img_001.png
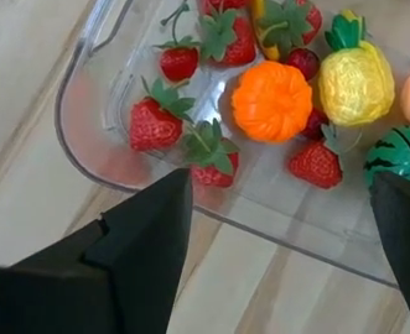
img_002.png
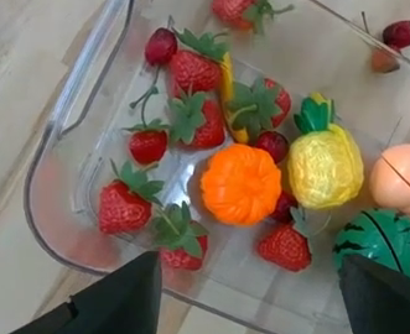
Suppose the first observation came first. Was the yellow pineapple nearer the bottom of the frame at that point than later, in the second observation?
no
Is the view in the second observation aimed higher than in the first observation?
yes
